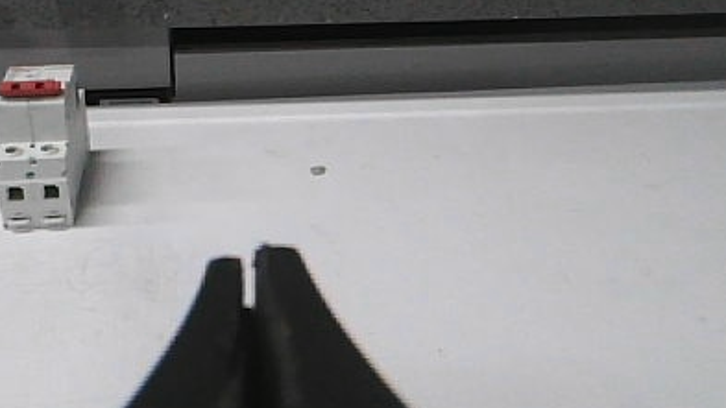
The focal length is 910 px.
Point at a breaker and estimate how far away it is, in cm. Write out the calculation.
Location: (43, 143)
Edge pixels: (42, 67), (42, 228)
Apparent size = 228 − 67 = 161 px
Real size ≈ 8.1 cm
Depth = focal length × real size ÷ apparent size = 910 × 8.1 ÷ 161 = 45.8 cm
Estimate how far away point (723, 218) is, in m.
0.457
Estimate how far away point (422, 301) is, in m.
0.402
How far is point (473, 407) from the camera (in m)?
0.347
